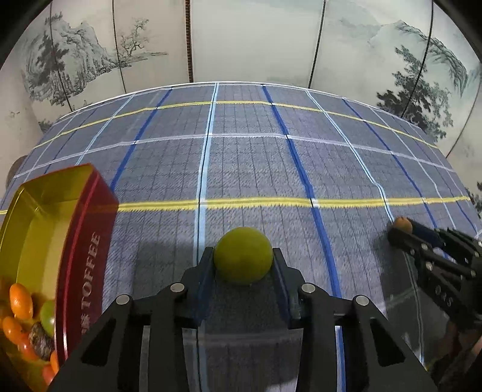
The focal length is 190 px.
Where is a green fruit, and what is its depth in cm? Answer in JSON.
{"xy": [243, 252], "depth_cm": 9.7}
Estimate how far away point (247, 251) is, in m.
0.097
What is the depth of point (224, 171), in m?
0.184
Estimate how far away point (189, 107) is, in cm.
27.6
